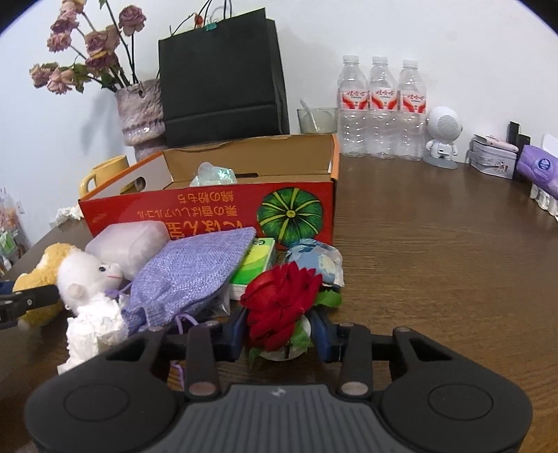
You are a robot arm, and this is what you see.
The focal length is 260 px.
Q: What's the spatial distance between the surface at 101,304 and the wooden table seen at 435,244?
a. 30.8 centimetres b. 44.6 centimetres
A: a
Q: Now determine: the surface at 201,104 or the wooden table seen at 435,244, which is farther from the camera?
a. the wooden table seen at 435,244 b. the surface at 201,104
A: b
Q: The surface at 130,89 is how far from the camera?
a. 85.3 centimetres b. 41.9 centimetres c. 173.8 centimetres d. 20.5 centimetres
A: b
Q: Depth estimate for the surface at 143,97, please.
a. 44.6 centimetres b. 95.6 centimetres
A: a
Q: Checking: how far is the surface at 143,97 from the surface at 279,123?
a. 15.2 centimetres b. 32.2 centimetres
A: b
